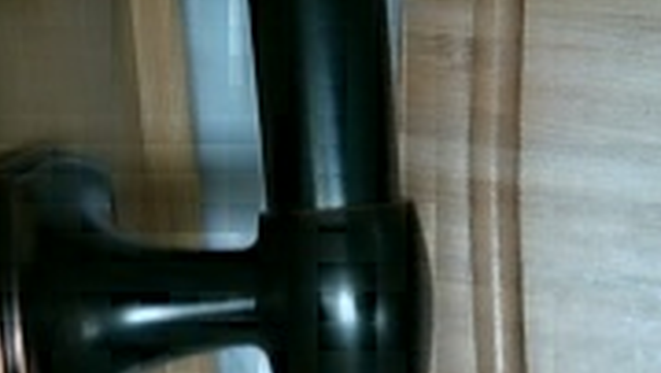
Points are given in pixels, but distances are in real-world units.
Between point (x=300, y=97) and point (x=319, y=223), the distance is 1.9 cm.
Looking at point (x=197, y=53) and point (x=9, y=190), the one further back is point (x=197, y=53).
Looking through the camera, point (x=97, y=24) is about 21.5 cm away.
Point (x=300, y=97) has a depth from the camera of 17.0 cm.
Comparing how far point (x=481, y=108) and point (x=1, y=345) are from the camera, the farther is point (x=481, y=108).
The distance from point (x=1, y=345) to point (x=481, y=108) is 11.8 cm.
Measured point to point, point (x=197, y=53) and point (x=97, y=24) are 4.2 cm apart.
